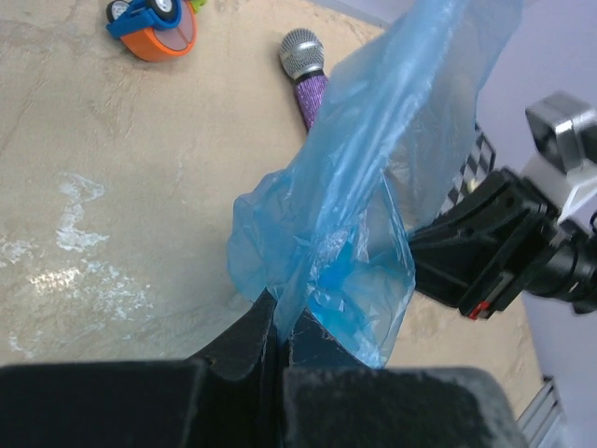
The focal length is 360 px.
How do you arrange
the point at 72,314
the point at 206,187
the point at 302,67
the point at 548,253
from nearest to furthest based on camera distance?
the point at 548,253 < the point at 72,314 < the point at 206,187 < the point at 302,67

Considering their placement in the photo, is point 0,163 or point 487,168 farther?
point 487,168

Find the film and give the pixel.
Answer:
[359, 200]

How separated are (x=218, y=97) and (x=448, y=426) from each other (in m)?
0.381

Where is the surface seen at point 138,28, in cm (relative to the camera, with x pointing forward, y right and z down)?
(28.5, -13.2, -15.7)

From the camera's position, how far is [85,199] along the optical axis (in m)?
0.273

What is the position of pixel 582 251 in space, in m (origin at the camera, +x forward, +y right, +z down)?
(0.257, 0.199, 0.018)

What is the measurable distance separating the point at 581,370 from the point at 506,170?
0.676 m

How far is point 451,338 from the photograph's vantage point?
55.0 centimetres

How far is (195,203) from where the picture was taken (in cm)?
32.9

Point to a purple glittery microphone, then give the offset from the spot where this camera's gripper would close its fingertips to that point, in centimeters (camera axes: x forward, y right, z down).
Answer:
(307, 76), offset (26.0, 1.1, -19.4)

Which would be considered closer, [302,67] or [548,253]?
[548,253]

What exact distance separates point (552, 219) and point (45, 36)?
38.9cm

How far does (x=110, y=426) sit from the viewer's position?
0.030 meters

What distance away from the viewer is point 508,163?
75.3 centimetres

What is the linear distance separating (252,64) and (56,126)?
0.213m

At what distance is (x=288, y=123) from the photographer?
42.0cm

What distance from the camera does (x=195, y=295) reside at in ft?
1.027

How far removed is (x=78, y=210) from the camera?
0.883 ft

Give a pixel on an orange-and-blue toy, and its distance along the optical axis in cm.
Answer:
[154, 26], 28.6 cm
